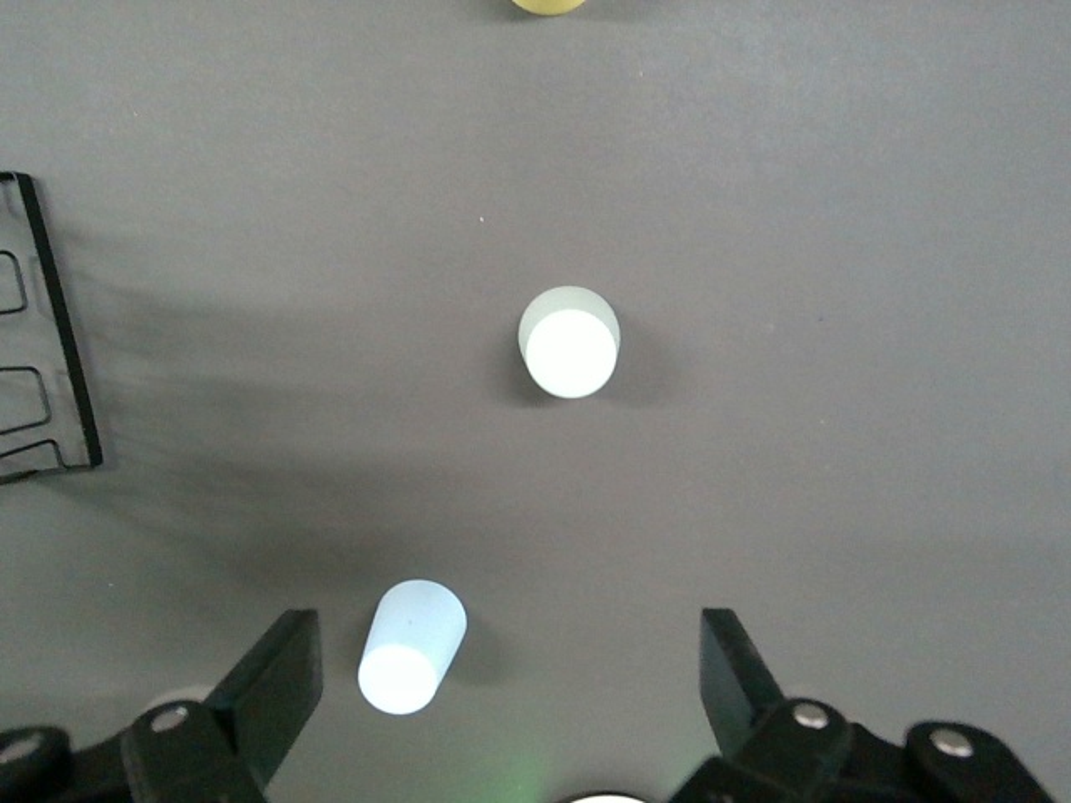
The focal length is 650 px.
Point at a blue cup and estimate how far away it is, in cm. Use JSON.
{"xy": [412, 646], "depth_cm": 46.2}
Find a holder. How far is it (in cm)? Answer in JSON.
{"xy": [47, 335], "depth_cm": 49.6}
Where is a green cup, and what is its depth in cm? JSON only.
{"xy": [569, 342], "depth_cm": 40.4}
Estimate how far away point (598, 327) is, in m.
0.404
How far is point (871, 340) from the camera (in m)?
0.484
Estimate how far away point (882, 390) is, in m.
0.493
